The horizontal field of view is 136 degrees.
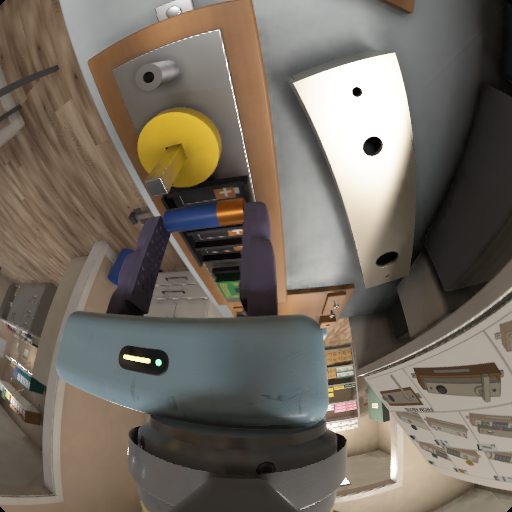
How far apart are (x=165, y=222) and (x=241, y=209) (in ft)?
0.151

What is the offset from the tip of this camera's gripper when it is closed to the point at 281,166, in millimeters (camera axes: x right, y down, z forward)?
(26, -50, 48)

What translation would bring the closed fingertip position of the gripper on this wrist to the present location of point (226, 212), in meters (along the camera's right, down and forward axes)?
(-0.010, 0.000, -0.003)

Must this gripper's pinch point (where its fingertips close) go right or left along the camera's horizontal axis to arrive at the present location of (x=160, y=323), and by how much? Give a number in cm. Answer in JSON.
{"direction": "left", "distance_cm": 2.4}

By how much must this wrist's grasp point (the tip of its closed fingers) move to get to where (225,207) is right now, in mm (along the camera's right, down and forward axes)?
(-11, -3, -3)

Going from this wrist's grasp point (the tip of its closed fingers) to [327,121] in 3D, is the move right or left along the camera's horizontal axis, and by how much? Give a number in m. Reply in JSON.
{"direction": "right", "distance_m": 0.048}

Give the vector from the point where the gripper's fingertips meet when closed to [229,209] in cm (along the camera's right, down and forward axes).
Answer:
(-0.9, -0.2, -0.3)

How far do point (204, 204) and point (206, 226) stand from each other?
0.013 meters

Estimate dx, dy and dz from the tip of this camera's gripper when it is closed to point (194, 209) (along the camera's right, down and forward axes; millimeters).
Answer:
(-29, -3, 0)

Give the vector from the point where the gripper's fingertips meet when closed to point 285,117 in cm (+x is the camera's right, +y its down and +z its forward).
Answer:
(2.6, -7.5, 1.4)

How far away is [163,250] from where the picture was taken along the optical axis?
118 millimetres

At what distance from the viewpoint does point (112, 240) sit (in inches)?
60.17

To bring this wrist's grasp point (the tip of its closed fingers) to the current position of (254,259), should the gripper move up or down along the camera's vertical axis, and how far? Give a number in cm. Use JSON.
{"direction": "down", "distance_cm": 2.4}

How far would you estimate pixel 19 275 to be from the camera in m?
2.201

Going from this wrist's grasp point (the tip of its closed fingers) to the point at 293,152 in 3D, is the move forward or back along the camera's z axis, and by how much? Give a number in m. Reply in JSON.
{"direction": "forward", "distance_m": 0.037}

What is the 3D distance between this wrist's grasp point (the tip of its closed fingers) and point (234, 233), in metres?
0.051

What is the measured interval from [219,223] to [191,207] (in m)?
0.019

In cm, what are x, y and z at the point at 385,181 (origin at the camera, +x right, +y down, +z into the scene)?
(9.9, -5.7, 13.8)

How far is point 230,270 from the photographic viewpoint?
200 millimetres

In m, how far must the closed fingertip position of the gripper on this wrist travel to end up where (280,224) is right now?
0.052
